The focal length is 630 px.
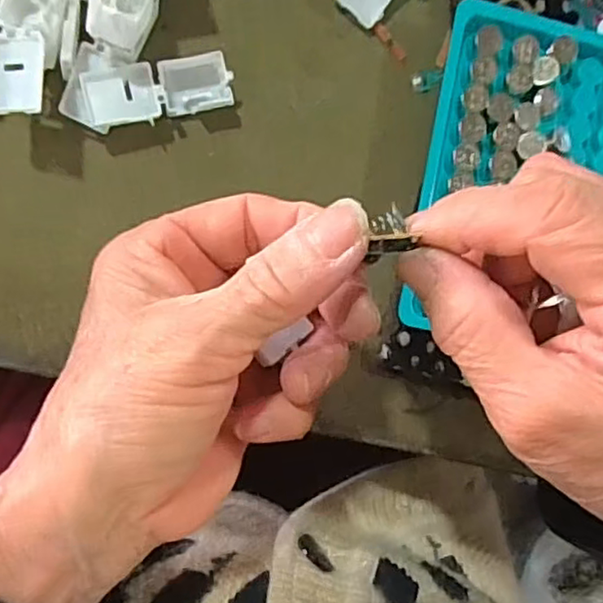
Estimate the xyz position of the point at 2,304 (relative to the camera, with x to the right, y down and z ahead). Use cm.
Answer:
(-11.9, 0.2, 24.4)

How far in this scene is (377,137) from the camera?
285mm

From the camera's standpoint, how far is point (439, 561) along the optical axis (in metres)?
0.36

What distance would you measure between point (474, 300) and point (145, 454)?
9.8 centimetres

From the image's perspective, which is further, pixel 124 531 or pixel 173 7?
pixel 173 7

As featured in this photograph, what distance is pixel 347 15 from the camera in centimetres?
28.3

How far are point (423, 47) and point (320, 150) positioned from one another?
0.06m

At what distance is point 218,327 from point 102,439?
0.140 ft

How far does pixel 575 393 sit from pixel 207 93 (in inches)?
7.02

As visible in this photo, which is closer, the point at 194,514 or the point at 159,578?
the point at 194,514

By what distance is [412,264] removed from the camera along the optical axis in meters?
0.19

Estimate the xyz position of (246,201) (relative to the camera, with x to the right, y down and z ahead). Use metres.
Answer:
(-0.018, -0.029, 0.201)

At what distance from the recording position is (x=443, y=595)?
0.973 feet

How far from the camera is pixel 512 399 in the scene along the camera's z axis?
173mm

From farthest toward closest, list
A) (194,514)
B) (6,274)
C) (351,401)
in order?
(351,401)
(6,274)
(194,514)

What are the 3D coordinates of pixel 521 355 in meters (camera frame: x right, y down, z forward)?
(0.058, 0.016, 0.173)

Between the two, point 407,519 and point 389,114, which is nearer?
point 389,114

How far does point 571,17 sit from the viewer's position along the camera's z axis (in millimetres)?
298

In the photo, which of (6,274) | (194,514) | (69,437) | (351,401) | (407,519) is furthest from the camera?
(407,519)

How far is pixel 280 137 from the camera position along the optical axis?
0.907ft

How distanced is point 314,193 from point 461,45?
0.261 ft

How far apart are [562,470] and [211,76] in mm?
196

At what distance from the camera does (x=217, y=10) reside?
274 mm
